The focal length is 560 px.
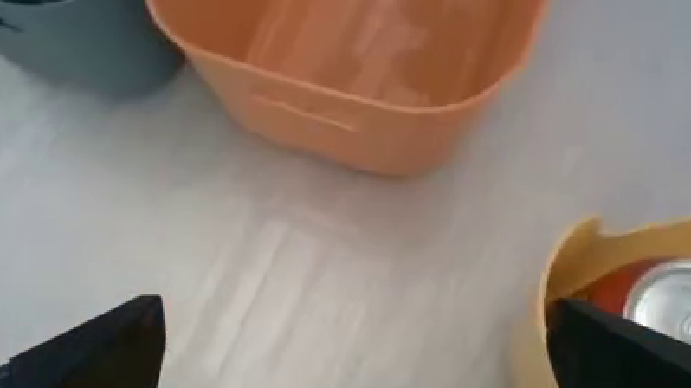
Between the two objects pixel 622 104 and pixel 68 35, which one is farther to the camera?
pixel 622 104

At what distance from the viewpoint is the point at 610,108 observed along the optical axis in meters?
0.38

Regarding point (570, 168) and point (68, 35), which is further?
point (570, 168)

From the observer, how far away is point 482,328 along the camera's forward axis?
329mm

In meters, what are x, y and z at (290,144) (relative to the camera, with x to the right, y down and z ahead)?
(-0.035, -0.030, 0.350)

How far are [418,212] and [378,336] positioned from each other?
8.1cm

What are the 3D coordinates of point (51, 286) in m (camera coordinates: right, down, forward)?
(-0.191, 0.060, 0.342)

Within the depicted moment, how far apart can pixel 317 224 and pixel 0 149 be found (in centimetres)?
23.4

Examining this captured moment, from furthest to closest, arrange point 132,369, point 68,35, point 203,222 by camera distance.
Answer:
point 203,222 → point 68,35 → point 132,369

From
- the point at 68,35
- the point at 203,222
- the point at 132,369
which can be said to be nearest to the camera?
the point at 132,369

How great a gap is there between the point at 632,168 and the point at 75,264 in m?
0.35

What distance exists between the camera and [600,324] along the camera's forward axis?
0.306ft

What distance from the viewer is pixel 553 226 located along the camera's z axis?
0.35 metres

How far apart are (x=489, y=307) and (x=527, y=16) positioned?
15.9cm

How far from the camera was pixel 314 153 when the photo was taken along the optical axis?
1.162ft

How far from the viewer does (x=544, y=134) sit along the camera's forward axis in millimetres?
370

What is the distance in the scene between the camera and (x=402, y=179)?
14.23 inches

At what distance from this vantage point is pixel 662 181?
0.36 m

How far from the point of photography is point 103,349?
0.08 m

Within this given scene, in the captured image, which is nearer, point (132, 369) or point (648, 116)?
point (132, 369)

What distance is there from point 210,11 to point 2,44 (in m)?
0.15

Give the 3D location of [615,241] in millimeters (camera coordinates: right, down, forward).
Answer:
(115, 21, 253)

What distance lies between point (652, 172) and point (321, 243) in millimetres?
205
